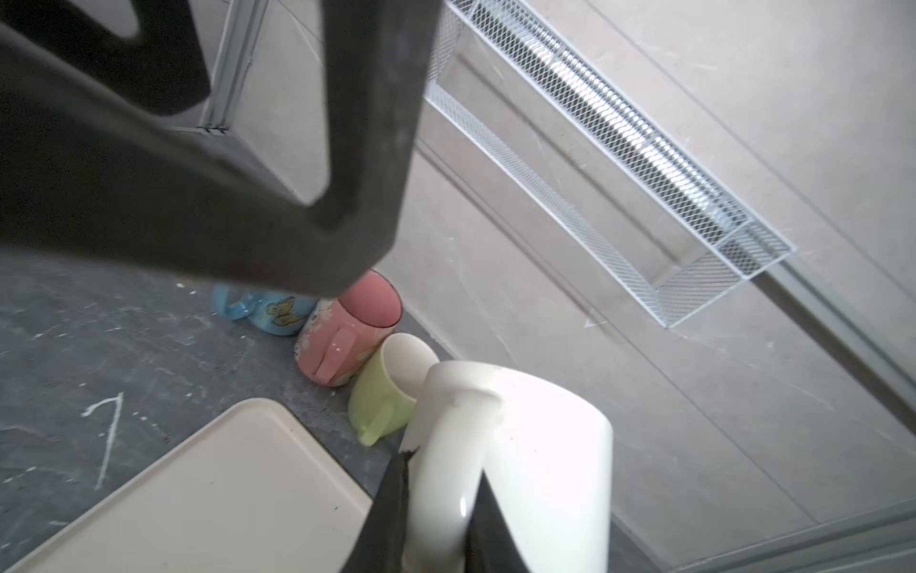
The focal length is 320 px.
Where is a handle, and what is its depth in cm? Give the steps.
Position in the image: (446, 468)
Edges: (410, 468), (477, 487)
Size in the image = √((477 - 410)² + (487 - 468)²) = 70 px
True size ≈ 1.5 cm
Depth = focal length · true size / size in the image = 320 · 1.5 / 70 = 6.9 cm
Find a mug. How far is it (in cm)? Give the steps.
Position in the image: (389, 380)
Edges: (362, 443), (413, 336)
Size in the image = √((413 - 362)² + (443 - 336)²) = 119 px
True size ≈ 12.0 cm
Depth = focal length · true size / size in the image = 320 · 12.0 / 119 = 32.3 cm
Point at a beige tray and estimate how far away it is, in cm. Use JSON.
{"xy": [246, 502], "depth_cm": 27.3}
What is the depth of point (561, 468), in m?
0.089
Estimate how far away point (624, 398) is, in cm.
52.6
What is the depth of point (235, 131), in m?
0.643
